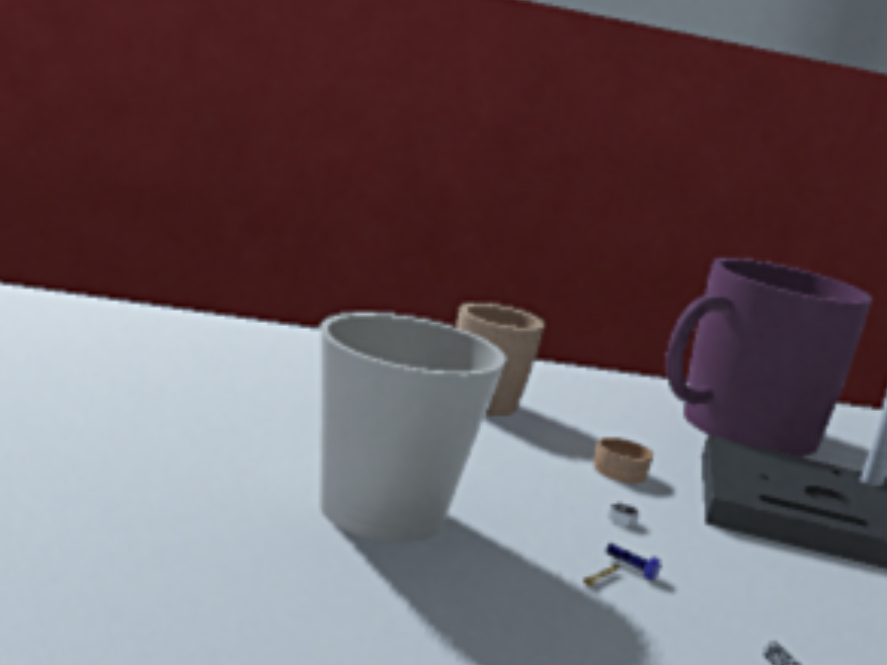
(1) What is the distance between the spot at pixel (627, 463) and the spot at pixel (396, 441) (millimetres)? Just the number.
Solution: 181
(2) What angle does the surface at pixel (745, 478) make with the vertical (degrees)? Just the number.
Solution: 90
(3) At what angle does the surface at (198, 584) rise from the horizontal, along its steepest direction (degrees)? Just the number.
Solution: 0
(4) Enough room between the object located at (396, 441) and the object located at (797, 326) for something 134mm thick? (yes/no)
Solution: yes
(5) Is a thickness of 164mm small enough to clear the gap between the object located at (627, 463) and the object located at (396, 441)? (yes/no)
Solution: no
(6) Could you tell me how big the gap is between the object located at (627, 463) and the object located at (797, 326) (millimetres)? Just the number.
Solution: 72
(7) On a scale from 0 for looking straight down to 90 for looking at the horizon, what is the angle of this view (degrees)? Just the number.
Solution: 75
